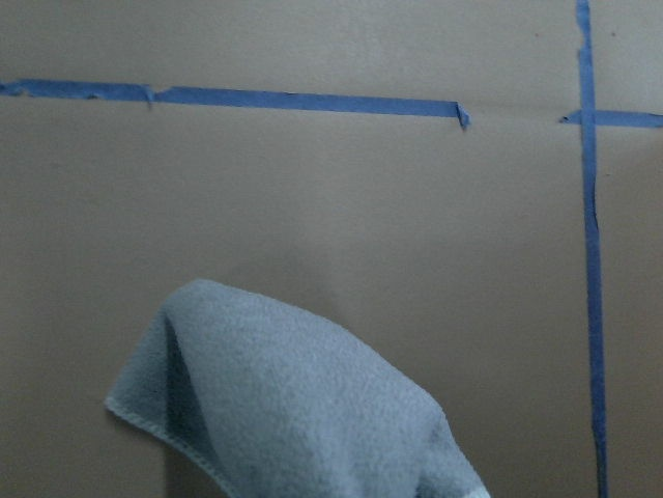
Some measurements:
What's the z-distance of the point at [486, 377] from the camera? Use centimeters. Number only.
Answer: 28.2
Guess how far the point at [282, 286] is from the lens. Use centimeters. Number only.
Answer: 26.9
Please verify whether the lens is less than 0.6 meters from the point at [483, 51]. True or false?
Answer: True.
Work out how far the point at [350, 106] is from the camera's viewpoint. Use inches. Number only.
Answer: 11.2
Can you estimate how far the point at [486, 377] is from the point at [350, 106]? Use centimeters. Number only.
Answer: 17.9
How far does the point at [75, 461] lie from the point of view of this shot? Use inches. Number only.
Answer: 9.7
